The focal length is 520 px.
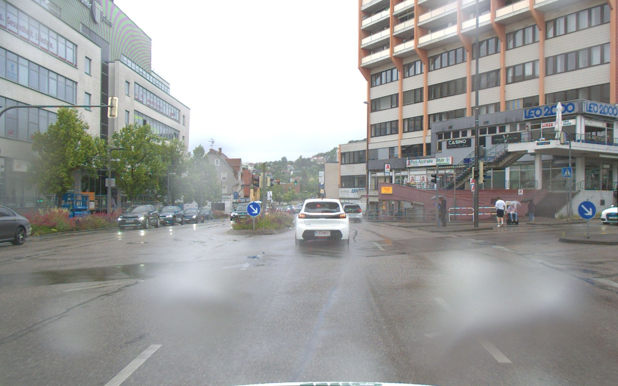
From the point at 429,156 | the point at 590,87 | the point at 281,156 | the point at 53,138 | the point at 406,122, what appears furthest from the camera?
the point at 406,122

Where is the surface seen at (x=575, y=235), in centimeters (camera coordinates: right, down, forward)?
(893, 150, 1780)

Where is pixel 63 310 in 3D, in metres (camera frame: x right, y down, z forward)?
(-3.42, 1.57, 7.08)

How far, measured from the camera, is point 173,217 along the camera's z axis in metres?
43.2

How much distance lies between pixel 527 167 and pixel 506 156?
9.96m

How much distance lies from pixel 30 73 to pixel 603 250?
4395 centimetres

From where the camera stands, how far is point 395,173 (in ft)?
221

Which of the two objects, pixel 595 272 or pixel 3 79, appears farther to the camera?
pixel 3 79

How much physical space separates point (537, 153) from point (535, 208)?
7730mm

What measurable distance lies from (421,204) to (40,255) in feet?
126

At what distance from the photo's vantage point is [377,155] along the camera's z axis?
3116 inches

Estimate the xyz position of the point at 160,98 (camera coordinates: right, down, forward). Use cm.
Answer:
(-2353, -1337, 7982)

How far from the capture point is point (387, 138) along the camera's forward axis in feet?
255

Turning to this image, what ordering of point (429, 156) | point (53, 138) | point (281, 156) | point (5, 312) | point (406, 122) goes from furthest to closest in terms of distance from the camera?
point (406, 122) > point (429, 156) > point (53, 138) > point (281, 156) > point (5, 312)

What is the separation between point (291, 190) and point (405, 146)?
53601 mm

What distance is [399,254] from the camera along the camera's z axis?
13560mm

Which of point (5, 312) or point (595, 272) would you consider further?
point (595, 272)

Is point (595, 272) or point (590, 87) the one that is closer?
point (595, 272)

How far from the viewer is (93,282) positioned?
9220 mm

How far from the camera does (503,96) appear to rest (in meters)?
59.7

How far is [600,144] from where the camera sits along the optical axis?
1739 inches

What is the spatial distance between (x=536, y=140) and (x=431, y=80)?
26.2 m

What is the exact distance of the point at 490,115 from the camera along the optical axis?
54.5 m
